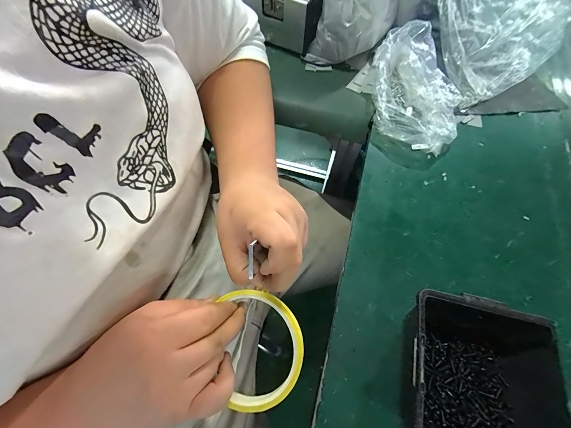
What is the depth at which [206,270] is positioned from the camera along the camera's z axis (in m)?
0.29

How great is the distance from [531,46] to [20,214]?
29.54 inches

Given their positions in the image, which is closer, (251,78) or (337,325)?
(337,325)

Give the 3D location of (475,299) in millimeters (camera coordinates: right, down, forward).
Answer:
(163, 73, 222)

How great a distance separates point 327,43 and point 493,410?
495 millimetres

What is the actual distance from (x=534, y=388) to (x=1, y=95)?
0.42m

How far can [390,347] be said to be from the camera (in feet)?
0.86

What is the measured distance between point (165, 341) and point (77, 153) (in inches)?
5.36

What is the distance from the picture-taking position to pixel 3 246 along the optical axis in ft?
0.47

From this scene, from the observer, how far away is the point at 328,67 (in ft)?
1.42

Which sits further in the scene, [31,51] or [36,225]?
[36,225]

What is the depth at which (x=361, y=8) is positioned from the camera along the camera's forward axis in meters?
0.39

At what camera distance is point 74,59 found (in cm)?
15.0

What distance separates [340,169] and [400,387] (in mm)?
401

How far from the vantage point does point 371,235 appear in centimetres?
31.7

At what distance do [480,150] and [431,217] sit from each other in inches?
5.79

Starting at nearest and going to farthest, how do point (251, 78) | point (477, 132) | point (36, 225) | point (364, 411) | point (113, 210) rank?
point (36, 225) < point (113, 210) < point (364, 411) < point (251, 78) < point (477, 132)

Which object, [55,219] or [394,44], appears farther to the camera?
[394,44]

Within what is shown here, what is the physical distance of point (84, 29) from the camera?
0.478 ft

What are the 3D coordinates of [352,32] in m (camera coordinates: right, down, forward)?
(0.100, -0.270, 0.387)

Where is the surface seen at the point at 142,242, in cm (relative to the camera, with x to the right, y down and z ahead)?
(-12.0, 2.4, 21.8)

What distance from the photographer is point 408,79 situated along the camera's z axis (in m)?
0.40

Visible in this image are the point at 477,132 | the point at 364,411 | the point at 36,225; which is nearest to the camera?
the point at 36,225
